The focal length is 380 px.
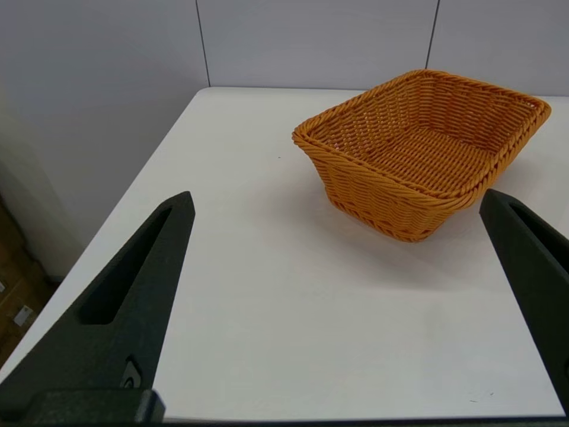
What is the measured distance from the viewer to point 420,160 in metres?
0.514

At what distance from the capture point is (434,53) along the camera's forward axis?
658mm

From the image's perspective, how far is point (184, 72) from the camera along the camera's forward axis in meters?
0.714

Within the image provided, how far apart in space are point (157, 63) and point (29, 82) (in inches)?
10.13

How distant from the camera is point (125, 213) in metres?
0.440

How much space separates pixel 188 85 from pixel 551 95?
691mm

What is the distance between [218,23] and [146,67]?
0.532 ft

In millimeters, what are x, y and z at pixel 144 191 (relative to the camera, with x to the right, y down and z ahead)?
(-166, -26, 472)

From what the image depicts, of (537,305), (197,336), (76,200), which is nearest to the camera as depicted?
(537,305)

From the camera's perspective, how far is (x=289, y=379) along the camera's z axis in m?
0.286

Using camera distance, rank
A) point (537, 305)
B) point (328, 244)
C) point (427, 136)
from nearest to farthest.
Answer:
point (537, 305) < point (328, 244) < point (427, 136)

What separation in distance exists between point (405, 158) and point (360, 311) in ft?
0.873

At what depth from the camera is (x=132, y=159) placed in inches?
33.59

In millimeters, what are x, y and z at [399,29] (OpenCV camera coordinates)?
(195, -311, 634)

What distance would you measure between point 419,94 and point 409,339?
0.394 meters

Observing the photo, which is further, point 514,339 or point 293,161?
point 293,161

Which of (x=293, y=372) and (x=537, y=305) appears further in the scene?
(x=293, y=372)

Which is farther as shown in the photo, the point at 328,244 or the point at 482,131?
the point at 482,131

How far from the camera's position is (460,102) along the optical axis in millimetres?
529

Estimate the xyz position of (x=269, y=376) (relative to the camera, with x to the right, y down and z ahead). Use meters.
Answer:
(-0.011, 0.124, 0.289)

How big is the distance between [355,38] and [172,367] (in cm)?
58.6

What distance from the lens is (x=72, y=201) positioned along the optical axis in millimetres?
962

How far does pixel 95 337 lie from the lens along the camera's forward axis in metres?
0.074
